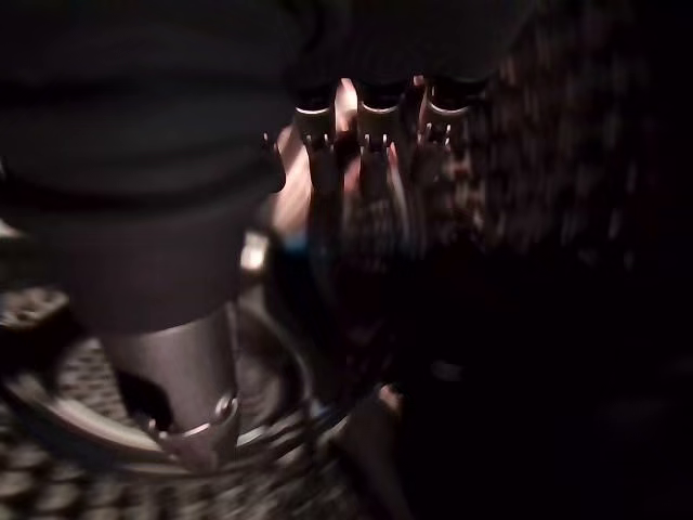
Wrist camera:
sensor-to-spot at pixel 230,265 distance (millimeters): 67
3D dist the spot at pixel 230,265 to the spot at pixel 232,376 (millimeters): 31
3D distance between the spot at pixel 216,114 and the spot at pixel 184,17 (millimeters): 12
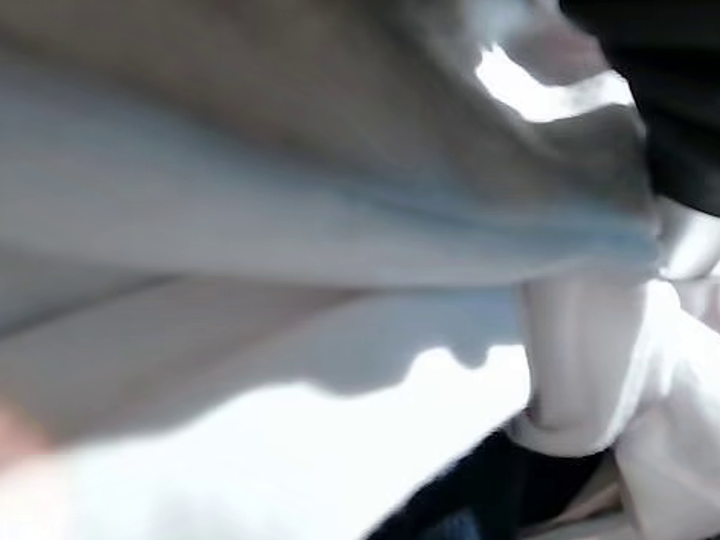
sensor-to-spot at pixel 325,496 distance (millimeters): 76
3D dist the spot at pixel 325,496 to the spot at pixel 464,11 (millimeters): 88
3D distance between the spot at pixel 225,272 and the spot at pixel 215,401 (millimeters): 20
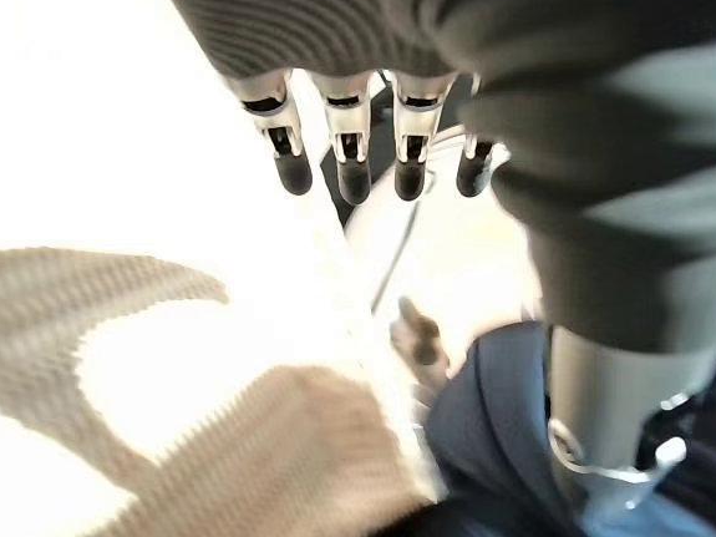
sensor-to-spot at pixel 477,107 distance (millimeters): 62
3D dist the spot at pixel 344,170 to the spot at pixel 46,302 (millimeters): 114
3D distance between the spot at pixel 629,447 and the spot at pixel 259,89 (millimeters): 116
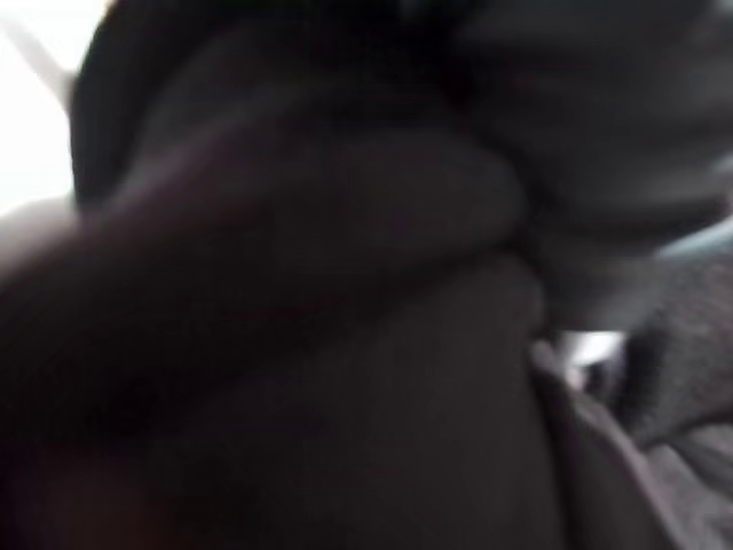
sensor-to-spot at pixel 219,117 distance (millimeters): 65
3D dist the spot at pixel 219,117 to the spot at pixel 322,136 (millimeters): 19
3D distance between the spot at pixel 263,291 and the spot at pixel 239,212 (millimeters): 12
